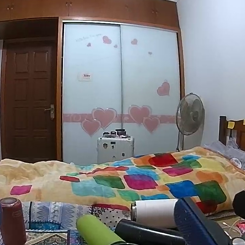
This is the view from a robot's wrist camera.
From the camera's point of view, is the colourful quilt @ <122, 182> more than 1.5 metres away? Write 1 for yes and 0 for no.
=> 0
Would the spot at <48, 118> be more than 6.2 metres from the camera in this shot? Write 1 for yes and 0 for no.
=> 0
The lime green bottle @ <98, 234> nearer to the lens than the spot at <200, 4>? Write 1 for yes and 0 for no.
=> 1
Check the photo: how much farther is the spot at <62, 115> than the black flask @ <151, 238>, in meters? Round it. Digits only.
=> 1.9
Is the red can @ <13, 222> at a shallower depth than the white flask @ <154, 209>? Write 1 for yes and 0 for no.
=> 1
What is the depth value of the spot at <166, 9>, in meters? Round it. Digits only.
=> 2.5
From the camera's point of view, is the spot at <79, 170> or the spot at <218, 31> farther away?
=> spot at <218, 31>
is the spot at <104, 46> closer than 4 metres to the camera
Write 1 for yes and 0 for no.
=> 1
